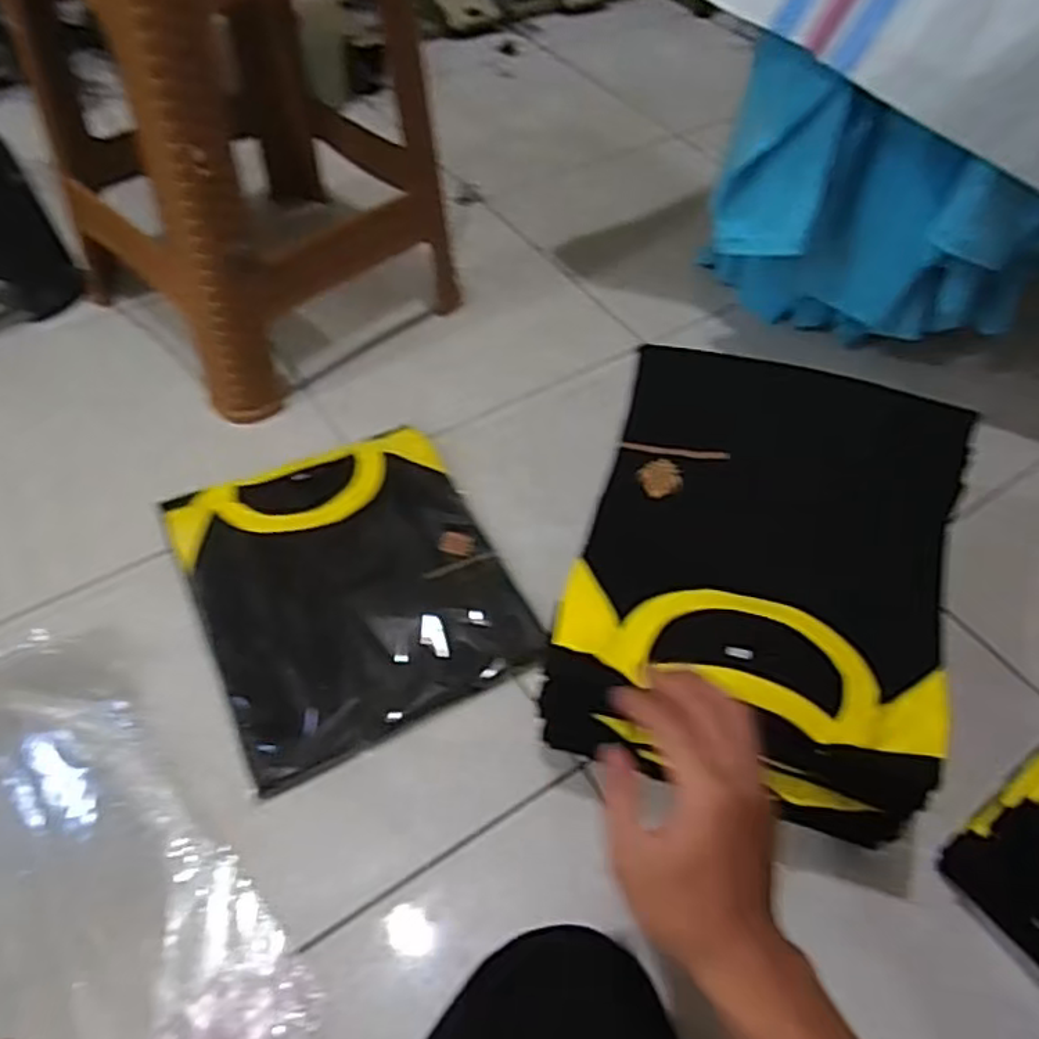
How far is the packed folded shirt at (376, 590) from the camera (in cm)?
77.1
